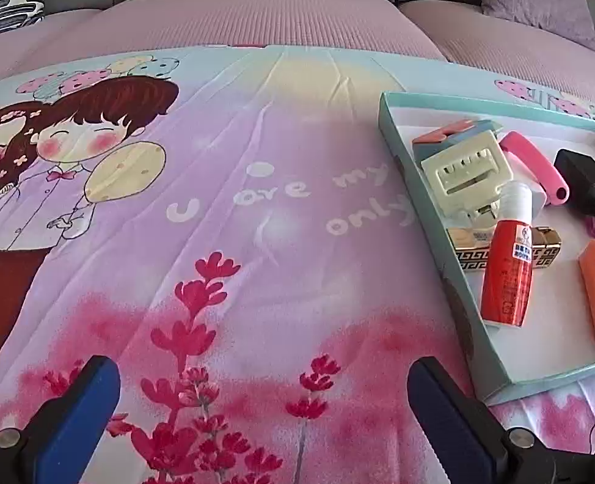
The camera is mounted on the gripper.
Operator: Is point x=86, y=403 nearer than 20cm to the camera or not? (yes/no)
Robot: yes
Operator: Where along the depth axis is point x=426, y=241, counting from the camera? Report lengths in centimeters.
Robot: 21.0
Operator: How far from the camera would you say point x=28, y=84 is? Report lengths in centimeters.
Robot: 35.3
